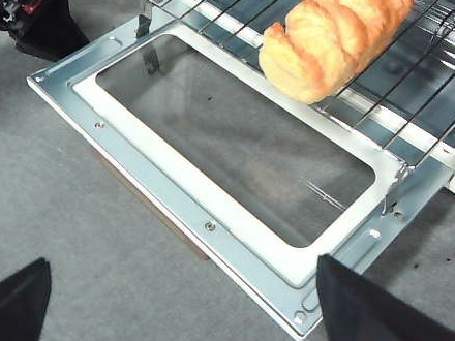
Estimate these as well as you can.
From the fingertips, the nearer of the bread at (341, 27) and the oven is the bread.
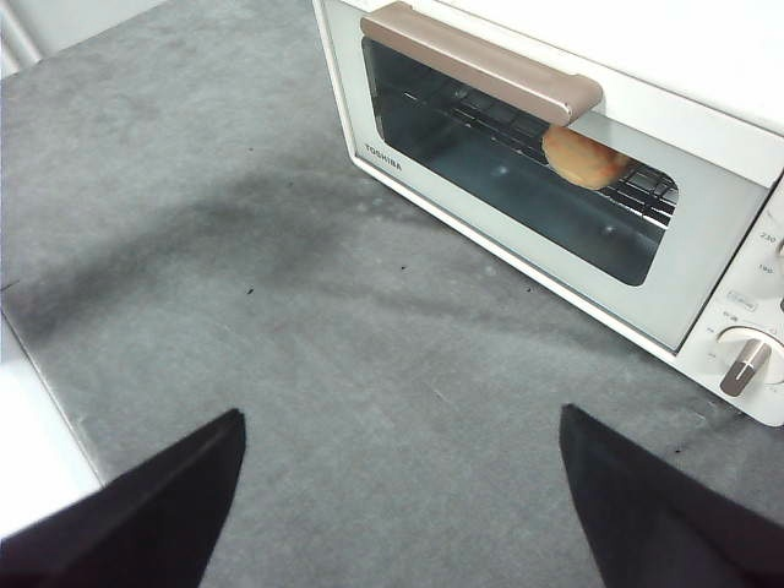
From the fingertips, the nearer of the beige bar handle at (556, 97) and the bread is the beige bar handle.
